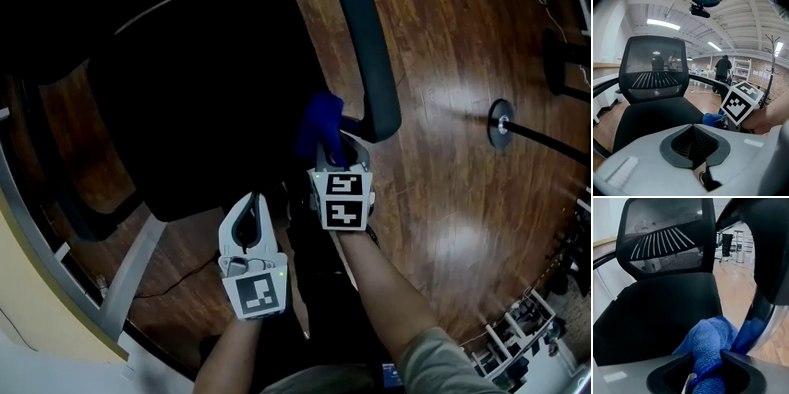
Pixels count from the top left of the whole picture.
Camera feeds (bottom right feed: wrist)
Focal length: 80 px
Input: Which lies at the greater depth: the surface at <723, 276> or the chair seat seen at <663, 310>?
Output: surface at <723, 276>
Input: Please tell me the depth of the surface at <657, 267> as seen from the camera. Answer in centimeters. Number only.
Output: 43.3
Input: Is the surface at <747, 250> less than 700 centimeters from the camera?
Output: Yep
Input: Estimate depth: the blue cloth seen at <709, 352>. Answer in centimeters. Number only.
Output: 7.4
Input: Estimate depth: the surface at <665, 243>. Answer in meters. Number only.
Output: 0.348
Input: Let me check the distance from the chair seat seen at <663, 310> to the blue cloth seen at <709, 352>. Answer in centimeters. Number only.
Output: 20.6
